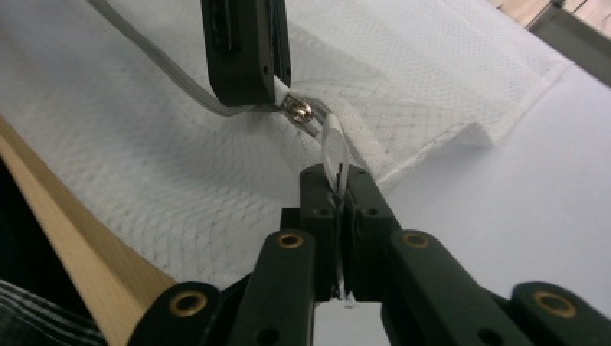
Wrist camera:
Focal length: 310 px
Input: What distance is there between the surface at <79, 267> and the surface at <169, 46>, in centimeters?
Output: Estimated: 14.4 centimetres.
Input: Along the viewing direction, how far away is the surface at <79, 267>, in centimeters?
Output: Its depth is about 14.5 centimetres.
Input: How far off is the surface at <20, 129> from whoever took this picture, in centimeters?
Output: Around 16.6 centimetres.
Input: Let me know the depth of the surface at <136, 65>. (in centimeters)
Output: About 19.6 centimetres.
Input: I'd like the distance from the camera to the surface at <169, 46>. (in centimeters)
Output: It's roughly 20.9 centimetres from the lens.
